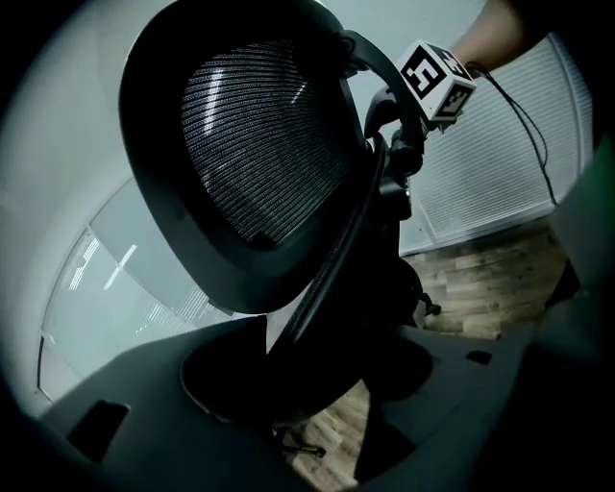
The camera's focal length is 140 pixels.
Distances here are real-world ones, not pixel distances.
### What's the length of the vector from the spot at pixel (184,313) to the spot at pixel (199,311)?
about 12cm

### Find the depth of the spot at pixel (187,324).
about 90cm

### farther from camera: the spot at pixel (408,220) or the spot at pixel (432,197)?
the spot at pixel (408,220)

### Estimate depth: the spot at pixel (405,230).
about 94cm

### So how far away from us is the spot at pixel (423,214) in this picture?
about 79cm

